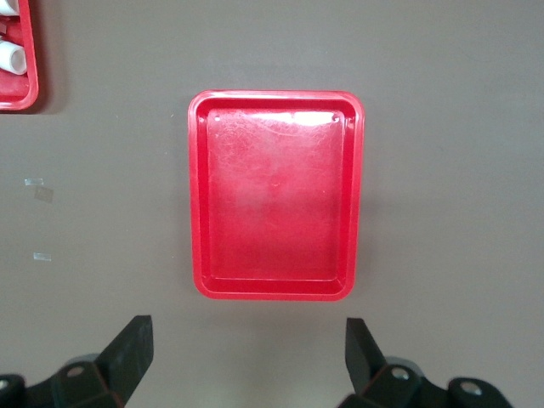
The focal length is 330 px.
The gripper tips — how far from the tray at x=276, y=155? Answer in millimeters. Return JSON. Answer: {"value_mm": 388}
